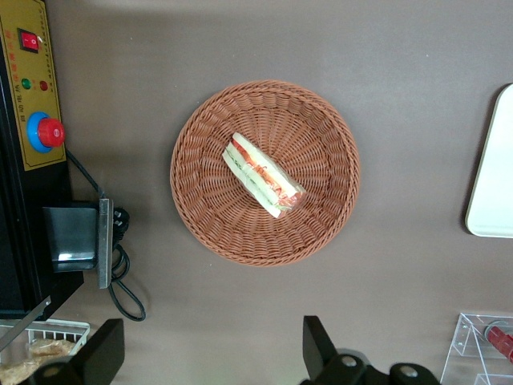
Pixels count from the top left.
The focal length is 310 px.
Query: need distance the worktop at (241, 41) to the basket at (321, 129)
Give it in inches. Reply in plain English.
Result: 7.2 inches or so.
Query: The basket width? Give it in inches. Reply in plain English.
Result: Something like 11.5 inches.
